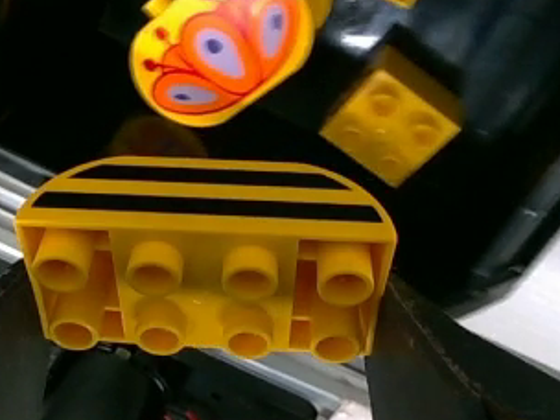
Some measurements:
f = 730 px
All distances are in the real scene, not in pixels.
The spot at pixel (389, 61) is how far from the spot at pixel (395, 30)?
That's roughly 13 mm.

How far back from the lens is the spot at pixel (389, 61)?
I'd say 228 mm.

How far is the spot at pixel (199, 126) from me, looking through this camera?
234 mm from the camera.

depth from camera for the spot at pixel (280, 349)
Approximately 135 mm.

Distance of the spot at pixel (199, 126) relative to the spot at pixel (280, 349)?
I get 116 mm.

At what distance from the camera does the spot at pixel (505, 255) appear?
The spot at pixel (505, 255) sits about 225 mm away.

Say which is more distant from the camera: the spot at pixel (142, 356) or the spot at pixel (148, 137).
The spot at pixel (142, 356) is further away.

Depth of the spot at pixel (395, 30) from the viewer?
Maybe 234 mm.

